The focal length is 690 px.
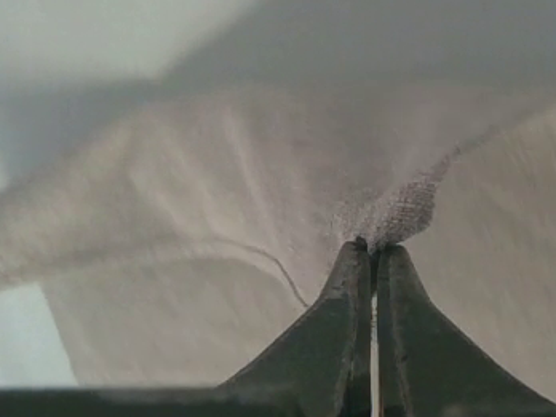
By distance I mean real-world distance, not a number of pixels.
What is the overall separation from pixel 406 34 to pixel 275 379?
20.4cm

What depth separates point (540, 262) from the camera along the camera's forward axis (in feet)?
0.804

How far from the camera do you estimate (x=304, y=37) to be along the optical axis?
29.5cm

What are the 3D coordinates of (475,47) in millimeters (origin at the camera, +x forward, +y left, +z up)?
(237, -71, 58)

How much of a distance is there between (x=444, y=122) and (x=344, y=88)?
5.2cm

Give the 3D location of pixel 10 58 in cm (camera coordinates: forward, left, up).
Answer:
(49.1, 17.8, 10.2)

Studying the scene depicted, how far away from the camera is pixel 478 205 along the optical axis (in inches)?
10.13

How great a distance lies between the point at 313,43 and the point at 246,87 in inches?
1.93

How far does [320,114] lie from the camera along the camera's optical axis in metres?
0.295

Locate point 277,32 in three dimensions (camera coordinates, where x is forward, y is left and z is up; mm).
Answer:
(305, 0, 78)

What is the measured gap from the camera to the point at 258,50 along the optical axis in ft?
1.042

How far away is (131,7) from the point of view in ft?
1.237

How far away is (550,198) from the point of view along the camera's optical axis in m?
0.235

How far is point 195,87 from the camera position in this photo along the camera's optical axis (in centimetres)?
35.9

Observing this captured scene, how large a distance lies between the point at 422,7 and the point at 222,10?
4.45 inches

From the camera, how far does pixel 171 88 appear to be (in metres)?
0.373
